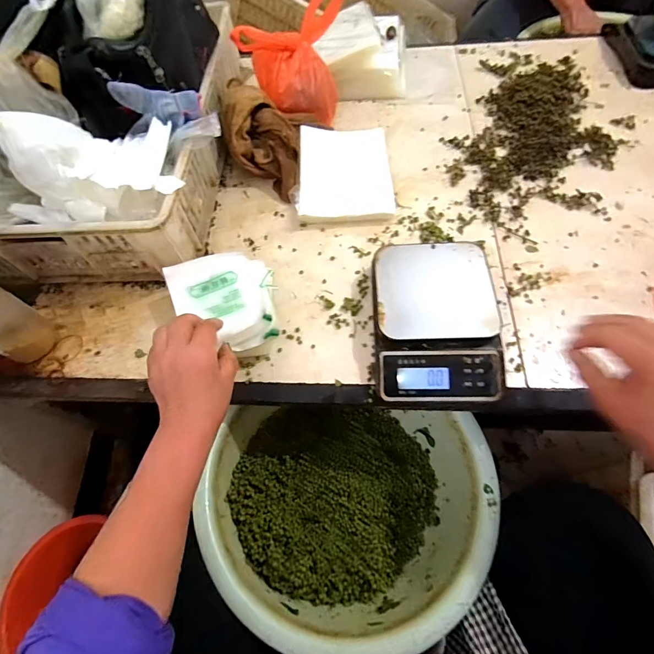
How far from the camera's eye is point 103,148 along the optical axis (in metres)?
0.478

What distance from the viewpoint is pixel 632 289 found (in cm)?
51.1

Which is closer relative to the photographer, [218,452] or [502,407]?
[502,407]

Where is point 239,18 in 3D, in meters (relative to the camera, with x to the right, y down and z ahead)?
(-0.218, -0.767, 0.914)

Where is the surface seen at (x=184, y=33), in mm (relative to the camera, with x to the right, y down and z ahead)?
(-215, -444, 556)

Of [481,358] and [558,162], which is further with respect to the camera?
[558,162]

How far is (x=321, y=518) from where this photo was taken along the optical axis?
529 millimetres

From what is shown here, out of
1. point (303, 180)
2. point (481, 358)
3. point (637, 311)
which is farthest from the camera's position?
point (303, 180)

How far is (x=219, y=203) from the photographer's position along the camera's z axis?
644 millimetres

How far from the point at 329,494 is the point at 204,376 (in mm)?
297

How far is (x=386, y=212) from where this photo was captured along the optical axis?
1.934 ft

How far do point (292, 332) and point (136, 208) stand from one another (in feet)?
0.848

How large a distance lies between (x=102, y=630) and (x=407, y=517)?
418 millimetres

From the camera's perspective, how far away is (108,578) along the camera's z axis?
272mm

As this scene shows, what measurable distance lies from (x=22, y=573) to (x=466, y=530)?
0.756m

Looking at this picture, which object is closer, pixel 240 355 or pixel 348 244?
pixel 240 355

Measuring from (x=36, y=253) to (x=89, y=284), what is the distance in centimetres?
7.6

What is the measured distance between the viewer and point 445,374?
44.6 centimetres

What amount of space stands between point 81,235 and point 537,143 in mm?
724

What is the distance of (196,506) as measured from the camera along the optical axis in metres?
0.456

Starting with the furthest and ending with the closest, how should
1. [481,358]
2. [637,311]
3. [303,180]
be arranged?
[303,180] > [637,311] > [481,358]

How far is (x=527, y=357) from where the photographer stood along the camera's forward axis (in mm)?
473

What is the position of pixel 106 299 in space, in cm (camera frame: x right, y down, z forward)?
(-33.8, -4.2, 56.4)
